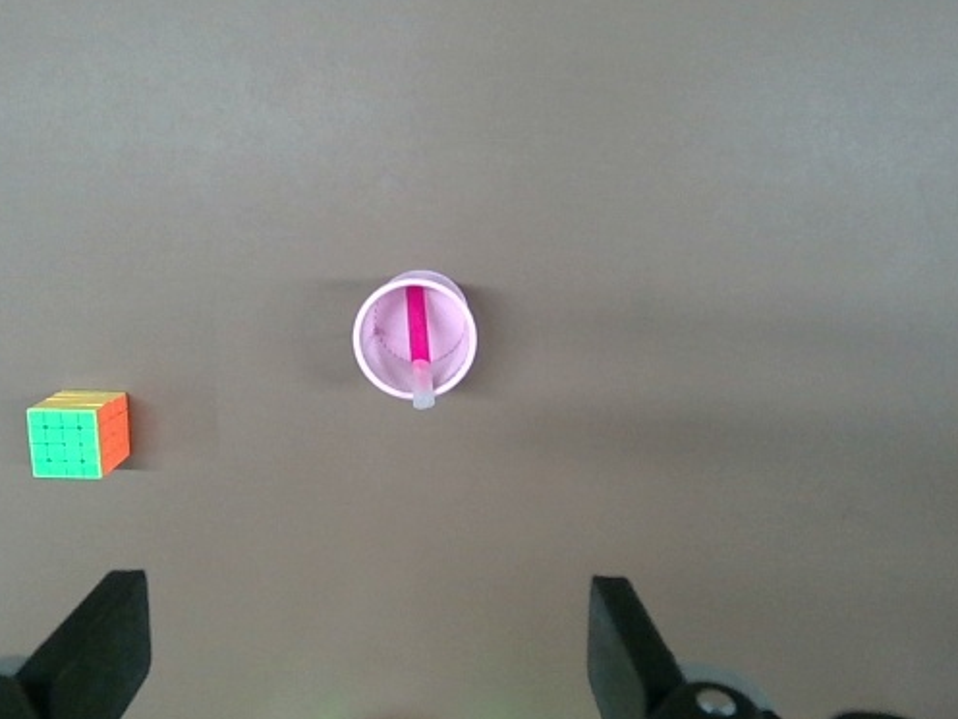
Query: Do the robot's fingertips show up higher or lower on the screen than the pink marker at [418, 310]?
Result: The robot's fingertips are lower in the camera image.
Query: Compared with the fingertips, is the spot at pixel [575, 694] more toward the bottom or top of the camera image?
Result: The spot at pixel [575, 694] is nearer the bottom of the camera image than the fingertips.
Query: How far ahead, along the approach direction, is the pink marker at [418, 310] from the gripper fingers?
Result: Roughly 44.0 centimeters ahead of the tips.
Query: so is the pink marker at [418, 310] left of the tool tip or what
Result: no
